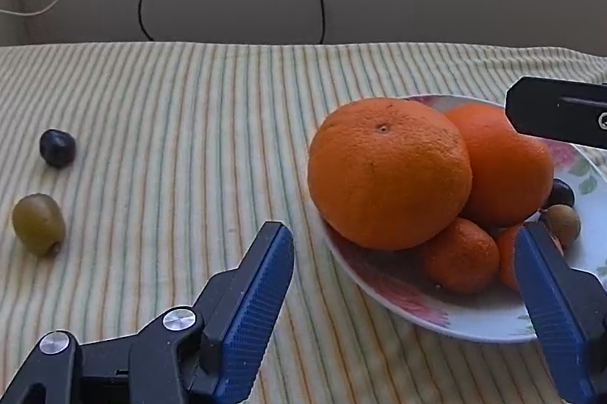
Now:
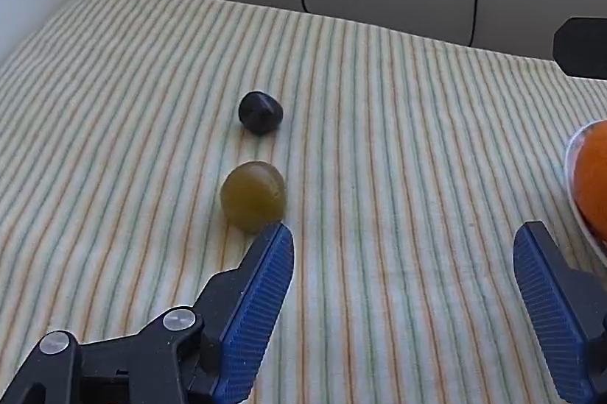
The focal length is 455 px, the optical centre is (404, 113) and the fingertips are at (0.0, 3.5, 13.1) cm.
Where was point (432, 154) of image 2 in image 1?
[208, 163]
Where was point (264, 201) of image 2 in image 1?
[40, 228]
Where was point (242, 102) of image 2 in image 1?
[41, 141]
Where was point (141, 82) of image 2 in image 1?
out of view
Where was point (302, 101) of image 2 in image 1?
[98, 129]
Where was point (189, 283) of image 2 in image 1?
out of view
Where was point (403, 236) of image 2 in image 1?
[163, 248]
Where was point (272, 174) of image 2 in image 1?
[47, 203]
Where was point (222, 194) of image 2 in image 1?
[14, 226]
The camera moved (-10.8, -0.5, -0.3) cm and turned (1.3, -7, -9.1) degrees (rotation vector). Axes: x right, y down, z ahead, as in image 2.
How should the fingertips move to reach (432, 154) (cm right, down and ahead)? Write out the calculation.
Same point in image 1: (208, 163)
Lens distortion: too large to triangulate
Depth by eye: about 27.0 cm
Right of the camera = (x - centre x) * depth / focal length = (432 - 404) * 27.0 / 455 = 1.7 cm
Down from the camera = (y - centre y) * depth / focal length = (154 - 113) * 27.0 / 455 = 2.4 cm
From the fingertips = (right, down, depth) - fingertips = (1.7, 2.4, 27.0) - (0.0, 3.5, 13.1) = (1.7, -1.1, 13.9) cm
Between the fingers? no
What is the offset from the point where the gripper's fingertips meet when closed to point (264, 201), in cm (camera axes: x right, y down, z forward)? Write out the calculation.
Same point in image 1: (40, 228)
Lens distortion: too large to triangulate
Depth by eye: about 19.2 cm
Right of the camera: about -6.2 cm
Down from the camera: about 3.9 cm
From the fingertips = (right, down, depth) - fingertips = (-6.2, 3.9, 19.2) - (0.0, 3.5, 13.1) = (-6.2, 0.4, 6.1) cm
Between the fingers? no
